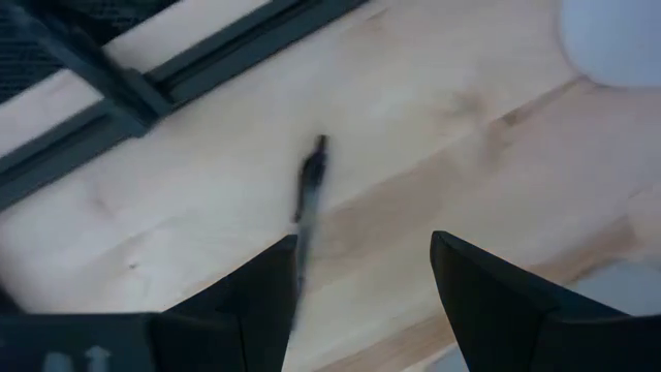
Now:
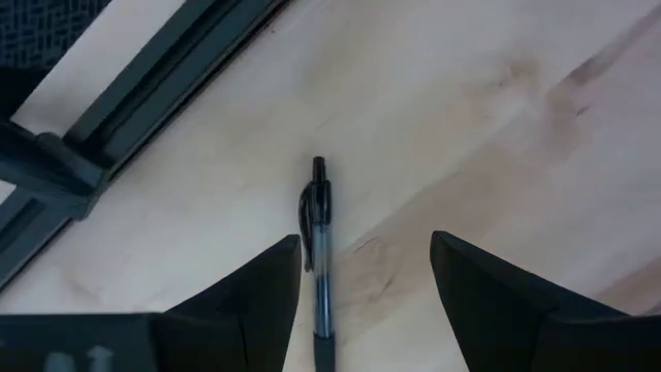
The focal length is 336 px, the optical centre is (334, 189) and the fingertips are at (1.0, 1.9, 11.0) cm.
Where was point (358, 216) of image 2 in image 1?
[340, 188]
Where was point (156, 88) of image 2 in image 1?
[219, 60]
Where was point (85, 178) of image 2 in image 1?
[152, 106]
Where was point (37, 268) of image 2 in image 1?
[76, 176]
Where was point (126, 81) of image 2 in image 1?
[198, 49]
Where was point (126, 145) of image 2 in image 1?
[188, 92]
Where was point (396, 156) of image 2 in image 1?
[376, 148]
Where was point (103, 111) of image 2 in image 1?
[177, 65]
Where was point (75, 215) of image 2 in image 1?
[136, 132]
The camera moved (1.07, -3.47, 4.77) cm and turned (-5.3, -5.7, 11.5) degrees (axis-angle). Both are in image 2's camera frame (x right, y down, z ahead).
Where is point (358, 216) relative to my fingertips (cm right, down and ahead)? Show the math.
In image 1: (340, 188)
Lens distortion: small
Corrected for the turn = (340, 188) rotated by (5.3, 5.7, -11.5) degrees = (370, 152)
Parallax in y = 152 − 216 = -64 px
Pixels from centre = 152 − 189 = -37 px
Depth = (focal length × move down − pixels from centre × move ahead) ÷ parallax = (336 × (-3.47) − (-37) × 4.77) ÷ (-64) = (-1165.92 − (-176.49)) ÷ (-64) = -989.43 ÷ (-64) = 15.5 cm
Right of the camera = (x − centre x) × depth ÷ focal length = (358 − 334) × 15.5 ÷ 336 = 1.1 cm
Down from the camera = (y − centre y) × depth ÷ focal length = (216 − 189) × 15.5 ÷ 336 = 1.2 cm
Offset = (right, down, depth) − fingertips = (1.1, 1.2, 15.5) − (1.0, 1.9, 11.0) = (0.1, -0.7, 4.5) cm
Between the fingers? no
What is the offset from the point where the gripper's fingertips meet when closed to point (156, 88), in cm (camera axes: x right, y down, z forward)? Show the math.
In image 1: (219, 60)
Lens distortion: small
Corrected for the turn = (219, 60) rotated by (5.3, 5.7, -11.5) degrees = (225, 51)
Parallax in x = 225 − 156 = 69 px
Pixels from centre = 225 − 334 = -109 px
Depth = (focal length × move right − pixels from centre × move ahead) ÷ parallax = (336 × 1.07 − (-109) × 4.77) ÷ 69 = (359.52 − (-519.93)) ÷ 69 = 879.45 ÷ 69 = 12.7 cm
Right of the camera = (x − centre x) × depth ÷ focal length = (156 − 334) × 12.7 ÷ 336 = -6.7 cm
Down from the camera = (y − centre y) × depth ÷ focal length = (88 − 189) × 12.7 ÷ 336 = -3.8 cm
Offset = (right, down, depth) − fingertips = (-6.7, -3.8, 12.7) − (1.0, 1.9, 11.0) = (-7.7, -5.7, 1.7) cm
Between the fingers? no
